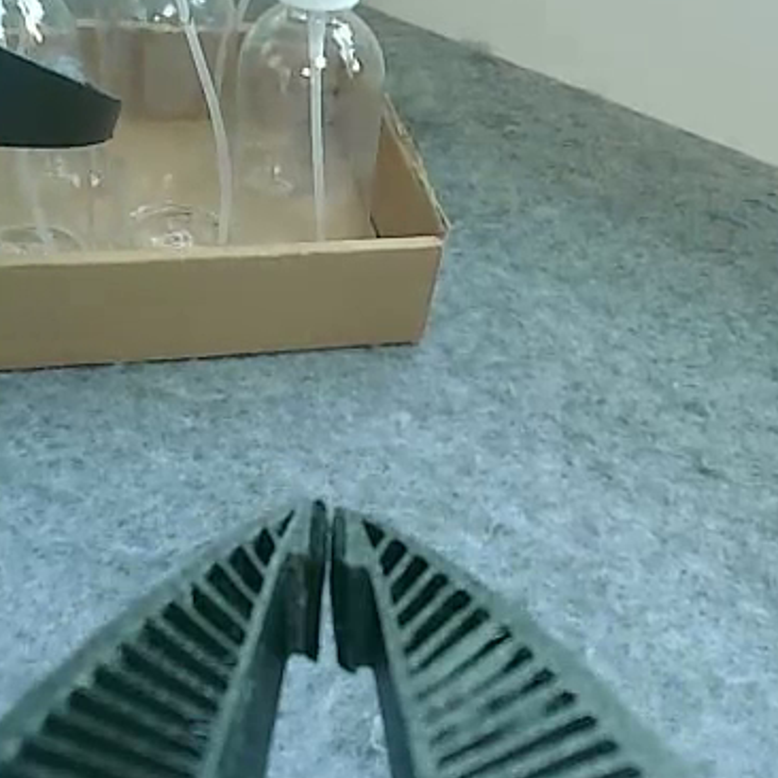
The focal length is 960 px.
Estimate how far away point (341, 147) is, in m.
0.29
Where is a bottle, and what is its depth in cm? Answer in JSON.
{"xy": [313, 62], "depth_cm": 25.7}
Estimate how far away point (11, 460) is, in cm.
25.7
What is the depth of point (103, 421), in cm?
27.2
